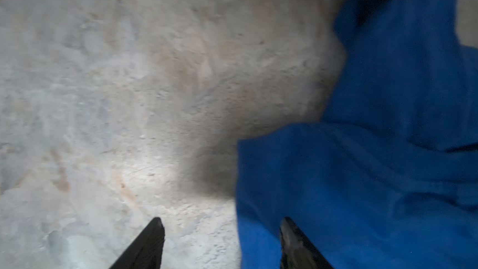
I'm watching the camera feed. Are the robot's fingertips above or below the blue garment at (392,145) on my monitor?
below
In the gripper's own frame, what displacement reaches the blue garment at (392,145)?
right 10.3 centimeters, up 2.7 centimeters, forward 2.8 centimeters
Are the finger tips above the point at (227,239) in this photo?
yes
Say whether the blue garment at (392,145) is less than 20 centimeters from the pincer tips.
yes
